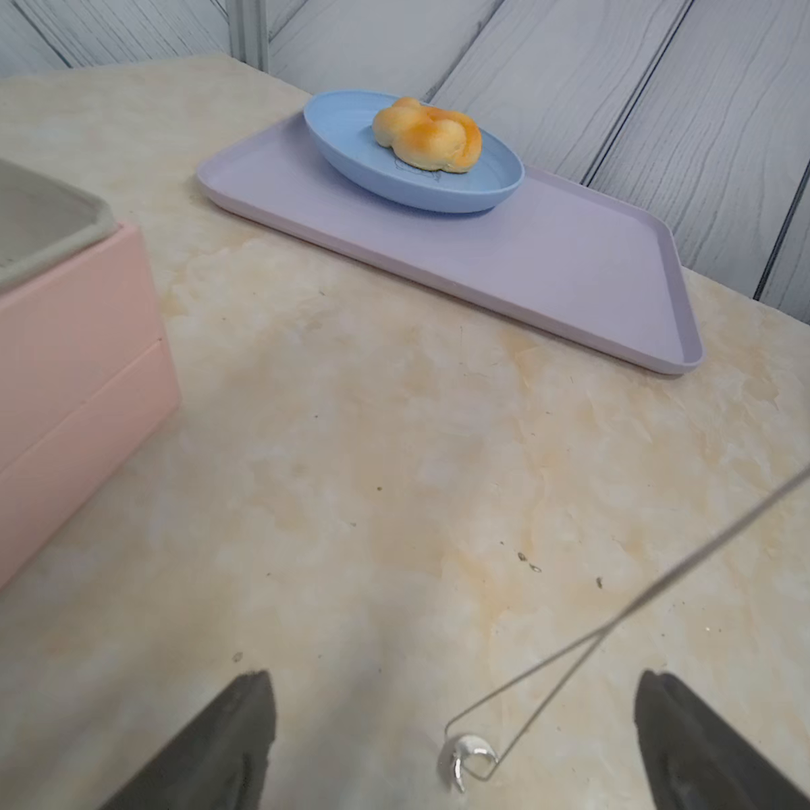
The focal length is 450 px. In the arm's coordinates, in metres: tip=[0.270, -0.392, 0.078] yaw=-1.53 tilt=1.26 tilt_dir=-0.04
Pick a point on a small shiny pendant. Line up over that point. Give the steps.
Small shiny pendant: pixel (468, 753)
Going straight down, the gripper lands at: (390, 751)
Gap right in the picture: about 0.025 m
Gap up in the picture: about 0.001 m
Picture right, in the arm's axes = (cos(yaw), sin(yaw)) = (cos(-1.53), sin(-1.53)) = (0.041, -0.999)
Picture up, in the arm's axes = (-sin(yaw), cos(yaw)) = (0.999, 0.041)
Move = gap right * picture right + gap up * picture up = 0.025 * (0.041, -0.999) + 0.001 * (0.999, 0.041) = (0.002, -0.025) m
Goal = tip + move = (0.270, -0.392) + (0.002, -0.025) = (0.272, -0.417) m
Distance to move = sqrt(0.002^2 + (-0.025)^2) = 0.025 m
Lined up before moving (within 0.02 m)? 0.025 >= 0.02, so no
